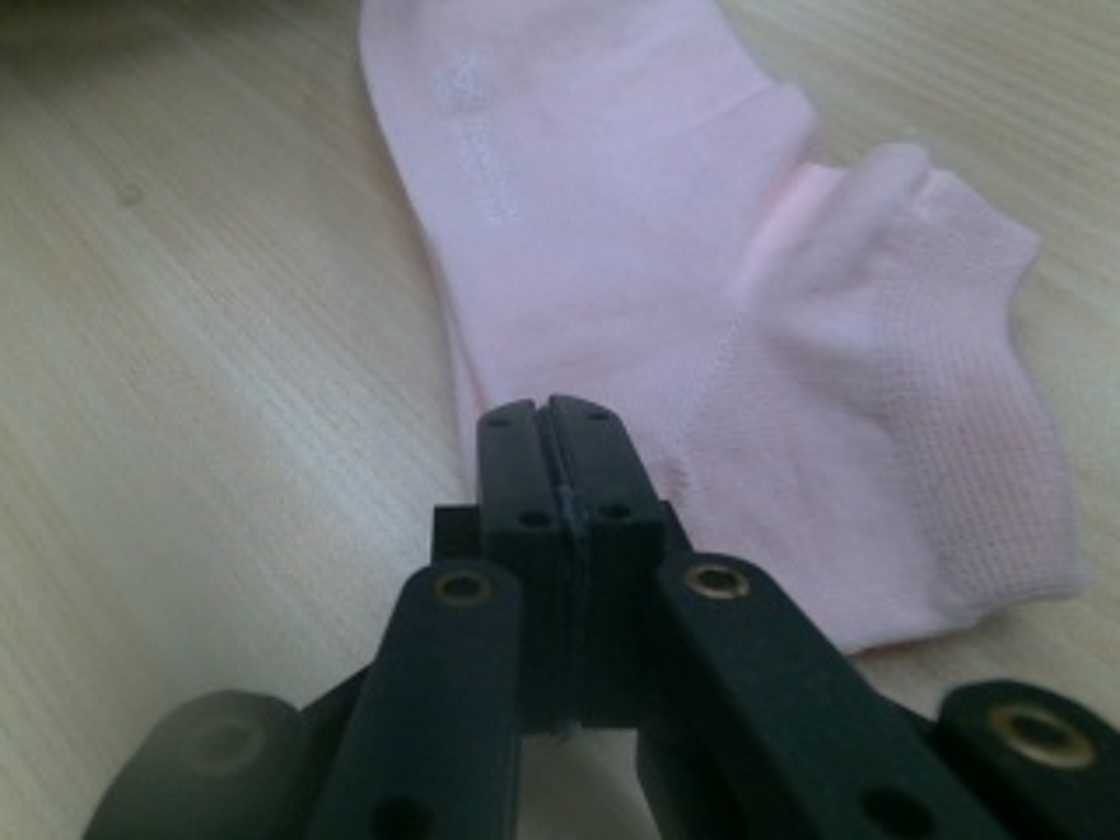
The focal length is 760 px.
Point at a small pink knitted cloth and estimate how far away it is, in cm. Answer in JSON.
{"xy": [701, 281], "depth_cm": 12.3}
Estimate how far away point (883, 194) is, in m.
0.132
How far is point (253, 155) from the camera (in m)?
0.162
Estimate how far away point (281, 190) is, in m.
0.156
